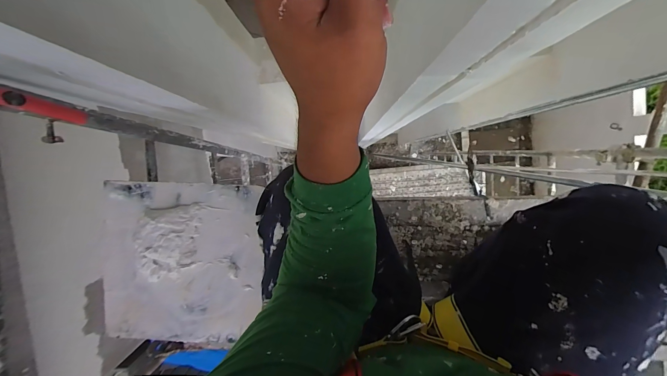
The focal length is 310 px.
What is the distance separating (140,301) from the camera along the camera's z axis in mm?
799

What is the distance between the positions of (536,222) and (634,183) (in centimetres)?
146.5

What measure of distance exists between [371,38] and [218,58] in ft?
3.354

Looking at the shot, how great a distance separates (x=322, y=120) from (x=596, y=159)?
6.229ft

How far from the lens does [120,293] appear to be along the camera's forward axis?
2.704 ft

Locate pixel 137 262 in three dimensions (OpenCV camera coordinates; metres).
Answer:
(-0.506, 0.193, 0.797)

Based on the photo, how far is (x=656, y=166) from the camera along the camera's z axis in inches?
50.37

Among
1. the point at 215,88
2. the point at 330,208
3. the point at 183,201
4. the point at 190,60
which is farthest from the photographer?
the point at 215,88

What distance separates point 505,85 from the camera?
199.0cm

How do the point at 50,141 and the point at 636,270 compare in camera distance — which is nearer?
the point at 636,270

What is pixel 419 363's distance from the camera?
1.034 feet

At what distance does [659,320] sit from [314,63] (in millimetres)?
432

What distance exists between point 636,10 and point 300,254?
4.790 ft

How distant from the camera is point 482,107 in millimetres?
2183

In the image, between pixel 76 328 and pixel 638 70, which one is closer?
pixel 638 70

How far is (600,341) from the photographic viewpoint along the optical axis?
0.335m

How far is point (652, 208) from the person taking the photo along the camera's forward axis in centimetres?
31.9

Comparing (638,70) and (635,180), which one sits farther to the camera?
(635,180)

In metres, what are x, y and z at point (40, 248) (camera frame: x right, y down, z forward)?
(-1.020, 0.211, 1.074)

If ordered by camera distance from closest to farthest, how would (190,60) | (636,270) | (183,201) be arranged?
(636,270)
(183,201)
(190,60)

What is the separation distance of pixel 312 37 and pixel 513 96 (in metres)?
2.219

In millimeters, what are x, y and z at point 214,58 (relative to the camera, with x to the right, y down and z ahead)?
(-393, -429, 1022)

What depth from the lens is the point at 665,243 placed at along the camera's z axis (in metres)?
0.303
